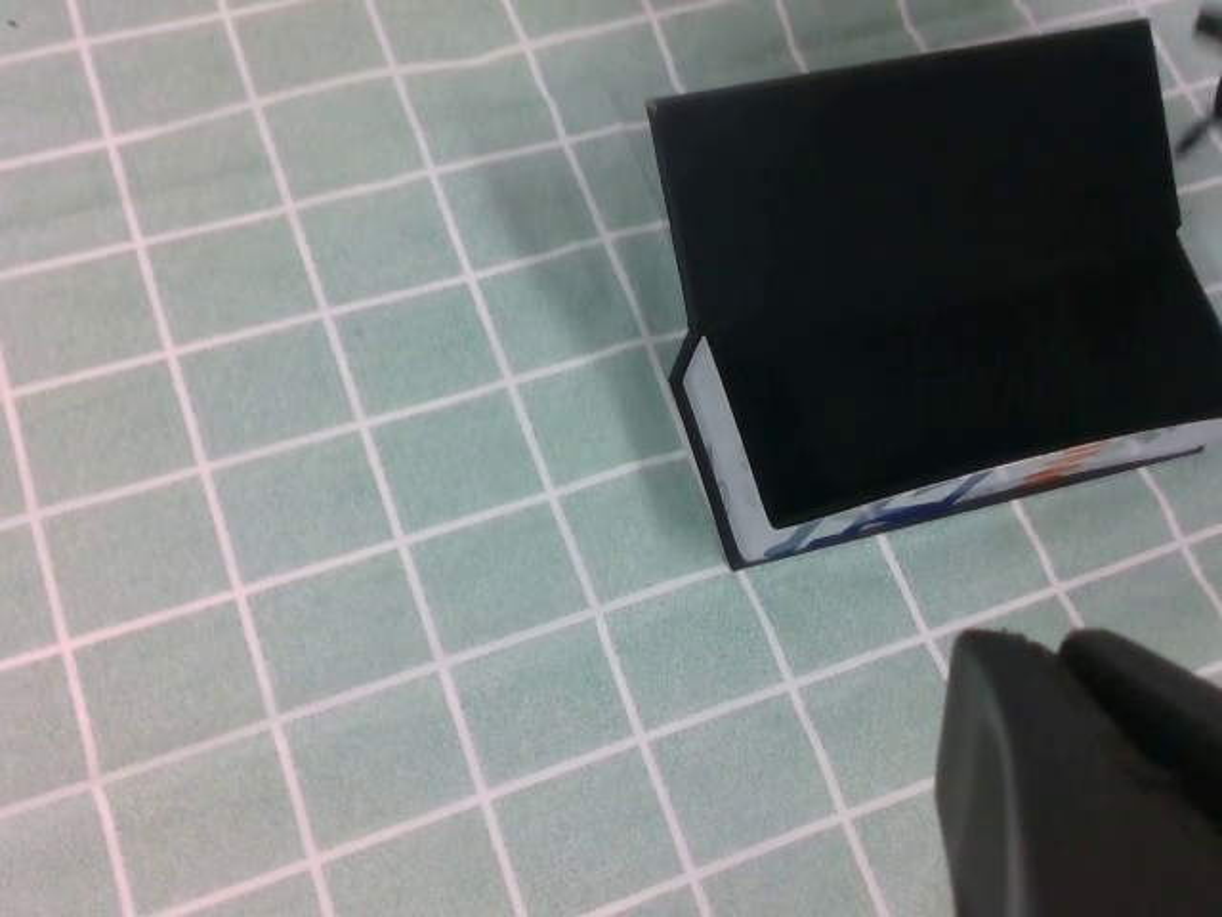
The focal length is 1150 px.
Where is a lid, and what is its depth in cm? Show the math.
Location: (860, 191)
Edges: (670, 224), (1167, 141)
Apparent size = √((1167 - 670)² + (224 - 141)²) = 504 px
True size ≈ 16.2 cm
Depth = focal length · true size / apparent size = 1150 · 16.2 / 504 = 37.0 cm
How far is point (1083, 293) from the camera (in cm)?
35.6
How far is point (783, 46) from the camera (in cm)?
42.8
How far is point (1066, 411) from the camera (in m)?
0.344
